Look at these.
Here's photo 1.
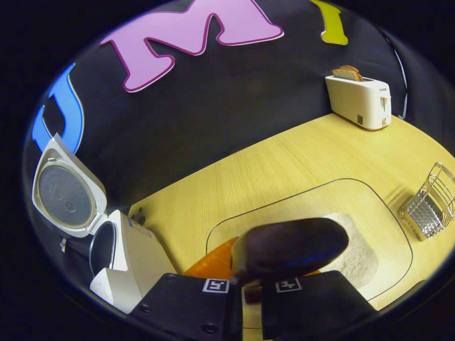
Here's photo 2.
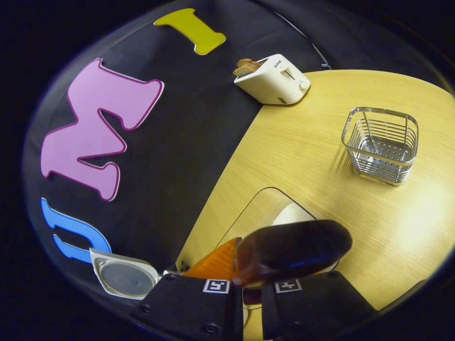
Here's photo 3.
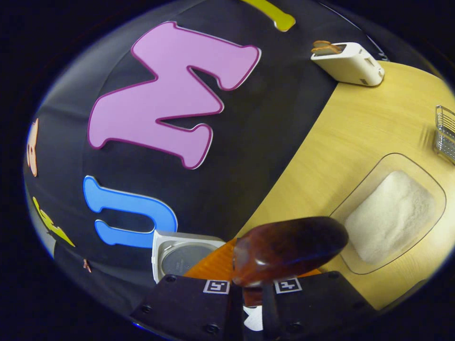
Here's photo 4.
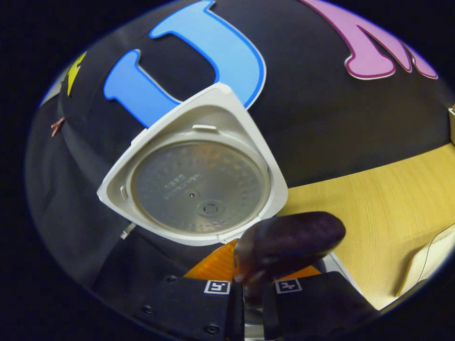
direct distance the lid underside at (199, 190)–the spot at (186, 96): 20.0 cm.
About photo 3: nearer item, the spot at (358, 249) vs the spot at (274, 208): The spot at (358, 249).
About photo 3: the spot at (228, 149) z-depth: 38.0 cm.
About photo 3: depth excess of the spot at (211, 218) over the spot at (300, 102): 11.8 cm.
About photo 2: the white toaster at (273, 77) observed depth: 31.4 cm.
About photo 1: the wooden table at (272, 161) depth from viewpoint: 39.2 cm.
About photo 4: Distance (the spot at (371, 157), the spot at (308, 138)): 22.0 cm.
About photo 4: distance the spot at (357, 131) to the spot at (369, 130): 3.4 cm.
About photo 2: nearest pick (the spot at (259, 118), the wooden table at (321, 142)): The wooden table at (321, 142).
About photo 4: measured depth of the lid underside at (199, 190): 18.2 cm.
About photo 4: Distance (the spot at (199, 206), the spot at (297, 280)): 16.1 cm.
